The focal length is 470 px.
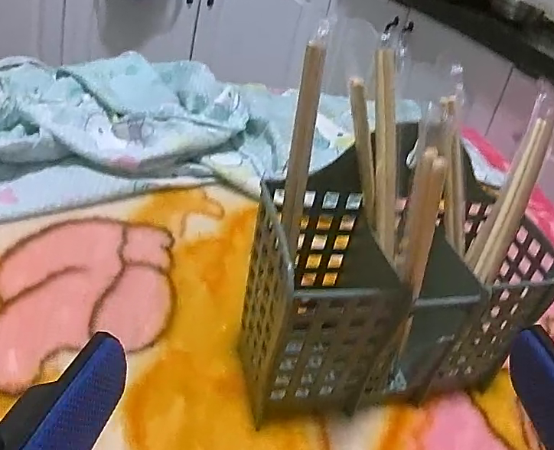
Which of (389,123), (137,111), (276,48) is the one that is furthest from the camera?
(276,48)

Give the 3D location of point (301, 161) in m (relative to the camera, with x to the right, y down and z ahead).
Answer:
(0.013, -0.032, 0.241)

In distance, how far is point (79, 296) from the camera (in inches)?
12.14

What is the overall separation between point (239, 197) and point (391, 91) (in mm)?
231

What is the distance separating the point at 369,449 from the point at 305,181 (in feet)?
0.534

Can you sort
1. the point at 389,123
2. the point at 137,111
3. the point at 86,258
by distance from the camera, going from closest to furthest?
the point at 389,123, the point at 86,258, the point at 137,111

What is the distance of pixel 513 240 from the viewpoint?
286mm

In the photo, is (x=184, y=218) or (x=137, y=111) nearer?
(x=184, y=218)

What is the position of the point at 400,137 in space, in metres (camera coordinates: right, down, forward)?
(0.067, -0.048, 0.249)

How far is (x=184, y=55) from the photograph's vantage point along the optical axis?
4.539 feet

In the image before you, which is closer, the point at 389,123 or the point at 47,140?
the point at 389,123

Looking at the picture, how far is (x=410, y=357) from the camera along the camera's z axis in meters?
0.268

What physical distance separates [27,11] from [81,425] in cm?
142.5

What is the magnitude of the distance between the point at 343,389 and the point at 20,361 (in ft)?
0.651

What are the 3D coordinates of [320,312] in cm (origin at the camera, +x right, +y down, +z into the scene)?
(1.9, 3.9, 20.9)

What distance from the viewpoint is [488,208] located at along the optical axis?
0.295 m

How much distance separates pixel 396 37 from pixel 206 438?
3.415 ft

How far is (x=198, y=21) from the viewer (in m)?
1.325

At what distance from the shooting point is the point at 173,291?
333mm

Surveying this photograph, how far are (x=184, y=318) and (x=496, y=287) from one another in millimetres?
200

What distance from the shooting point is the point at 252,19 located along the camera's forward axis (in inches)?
53.59

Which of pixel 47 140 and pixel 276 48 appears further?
pixel 276 48

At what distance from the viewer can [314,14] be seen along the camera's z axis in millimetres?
1397
